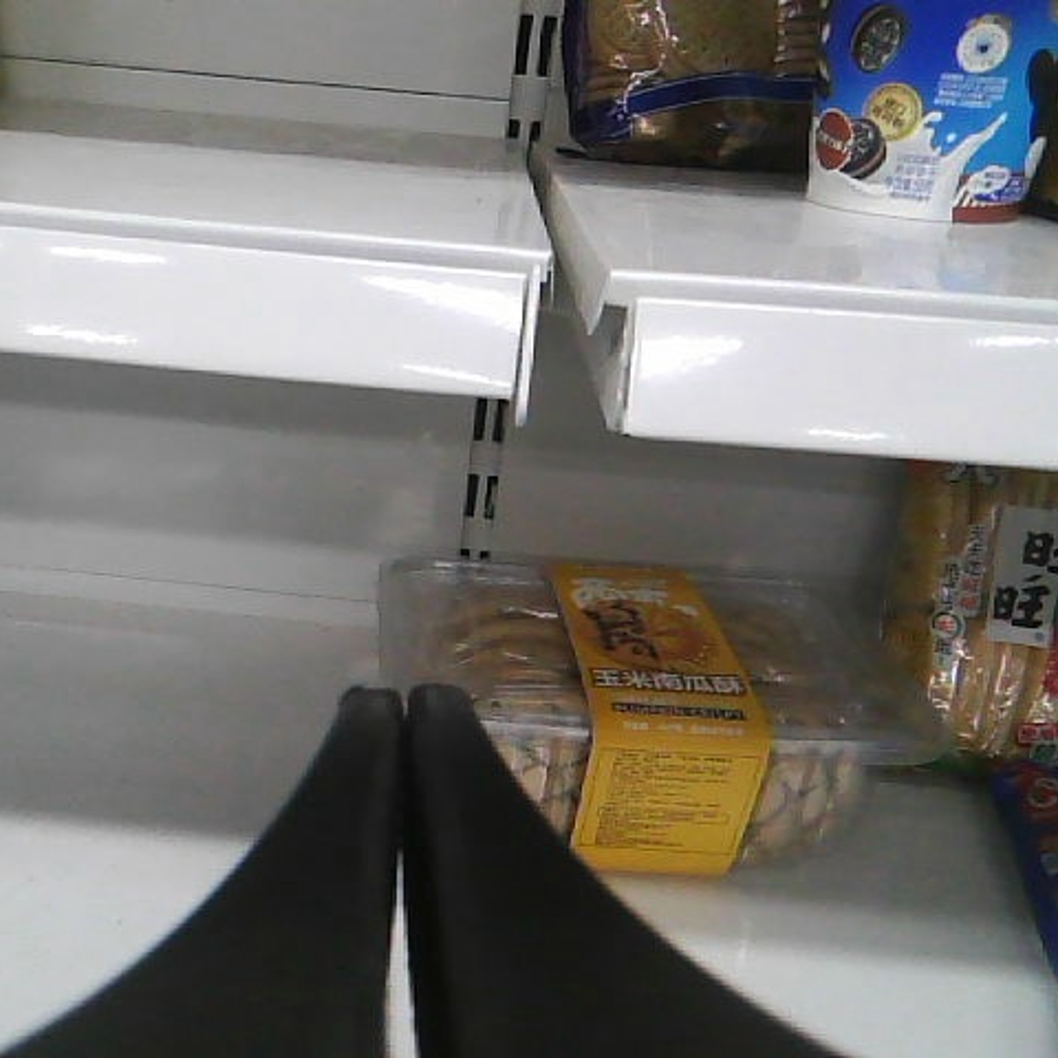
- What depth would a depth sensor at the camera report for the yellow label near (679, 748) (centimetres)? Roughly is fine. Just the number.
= 44
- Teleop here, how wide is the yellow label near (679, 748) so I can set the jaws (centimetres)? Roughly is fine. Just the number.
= 7
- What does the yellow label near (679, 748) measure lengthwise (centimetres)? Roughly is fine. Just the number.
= 15
